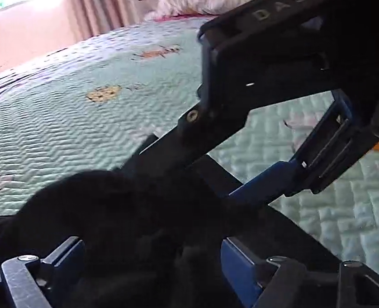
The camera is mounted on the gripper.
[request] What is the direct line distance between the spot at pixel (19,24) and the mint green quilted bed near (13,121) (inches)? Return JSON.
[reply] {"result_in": 80.8}
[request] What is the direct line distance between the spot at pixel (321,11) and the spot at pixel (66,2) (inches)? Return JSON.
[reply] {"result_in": 106.9}
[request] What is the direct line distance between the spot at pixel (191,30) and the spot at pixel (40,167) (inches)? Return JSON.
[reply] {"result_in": 36.7}
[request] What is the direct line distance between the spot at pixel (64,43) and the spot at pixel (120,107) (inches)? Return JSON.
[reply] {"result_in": 88.1}
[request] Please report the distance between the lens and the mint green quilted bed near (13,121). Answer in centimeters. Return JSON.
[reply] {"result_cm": 64.5}
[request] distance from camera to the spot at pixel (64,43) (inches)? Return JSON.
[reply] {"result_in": 97.0}
